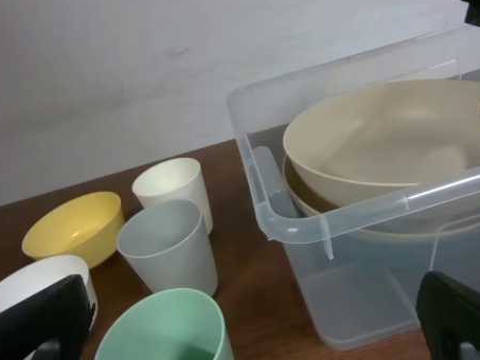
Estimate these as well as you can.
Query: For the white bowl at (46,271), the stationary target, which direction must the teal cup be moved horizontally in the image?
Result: left
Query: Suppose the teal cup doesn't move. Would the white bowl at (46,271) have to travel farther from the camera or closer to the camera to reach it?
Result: closer
